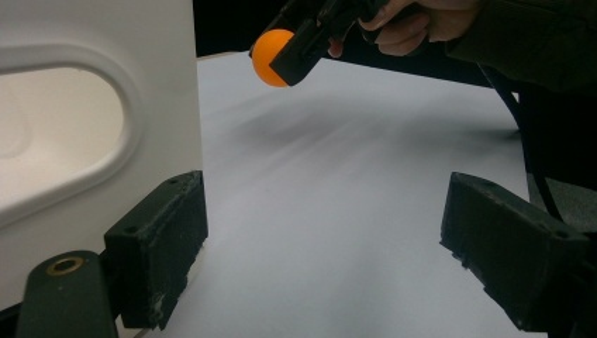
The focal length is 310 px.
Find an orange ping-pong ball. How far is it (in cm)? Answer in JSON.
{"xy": [272, 41], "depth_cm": 21.5}
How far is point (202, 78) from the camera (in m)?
0.45
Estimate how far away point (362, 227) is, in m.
0.20
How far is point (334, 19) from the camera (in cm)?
19.6
